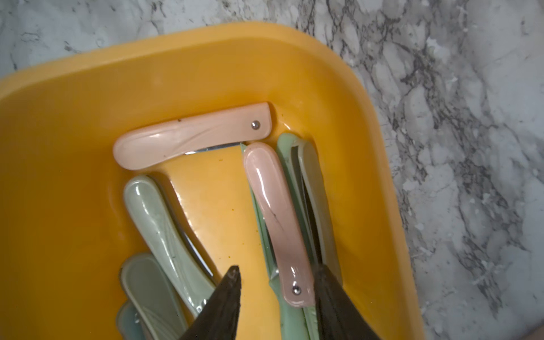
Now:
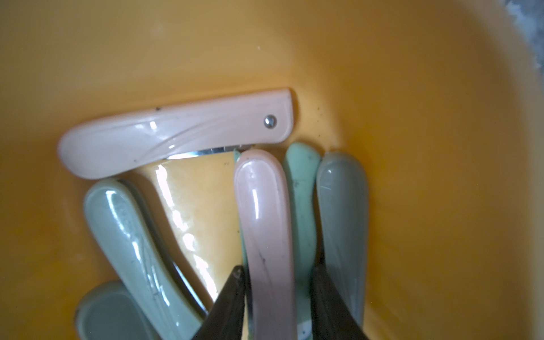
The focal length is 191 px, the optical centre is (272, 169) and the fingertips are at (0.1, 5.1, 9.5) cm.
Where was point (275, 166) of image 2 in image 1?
[270, 151]
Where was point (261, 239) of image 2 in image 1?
[270, 201]
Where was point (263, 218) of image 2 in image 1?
[267, 187]
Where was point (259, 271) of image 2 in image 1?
[273, 223]
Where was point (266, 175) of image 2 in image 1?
[265, 157]
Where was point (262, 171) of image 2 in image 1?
[261, 155]
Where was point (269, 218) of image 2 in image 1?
[273, 186]
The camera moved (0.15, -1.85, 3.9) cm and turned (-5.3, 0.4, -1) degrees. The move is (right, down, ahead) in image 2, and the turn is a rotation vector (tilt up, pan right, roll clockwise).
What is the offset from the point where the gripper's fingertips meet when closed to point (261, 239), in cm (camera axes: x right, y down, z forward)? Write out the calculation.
Match in image 1: (270, 201)
Lens distortion: small
Without the rotation = (270, 201) rotated by (5.3, -0.4, 1) degrees = (268, 183)
Parallax in y = 183 - 239 = -56 px
Pixels from centre = 183 - 169 = 14 px
Depth = (focal length × move down - pixels from centre × move ahead) / parallax = (191 × (-1.85) - 14 × 3.9) / (-56) = (-353.35 - 54.6) / (-56) = -407.95 / (-56) = 7.3 cm
Right of the camera ≈ -0.4 cm
Down from the camera ≈ 2.5 cm
From the fingertips = (right, down, depth) - fingertips = (-0.4, 2.5, 7.3) - (0.1, 5.1, 9.5) = (-0.5, -2.6, -2.2) cm
Is that point where the fingertips would close? no
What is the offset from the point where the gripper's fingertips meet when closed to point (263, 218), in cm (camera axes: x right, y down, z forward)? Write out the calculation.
Match in image 1: (267, 187)
Lens distortion: small
Without the rotation = (267, 187) rotated by (5.3, -0.4, 1) degrees = (266, 169)
Parallax in y = 169 - 218 = -49 px
Pixels from centre = 169 - 169 = 0 px
Depth = (focal length × move down - pixels from centre × move ahead) / parallax = (191 × (-1.85) - 0 × 3.9) / (-49) = (-353.35 - 0) / (-49) = -353.35 / (-49) = 7.2 cm
Right of the camera ≈ -0.4 cm
Down from the camera ≈ 1.7 cm
From the fingertips = (right, down, depth) - fingertips = (-0.4, 1.7, 7.2) - (0.1, 5.1, 9.5) = (-0.5, -3.4, -2.3) cm
Is that point where the fingertips would close? no
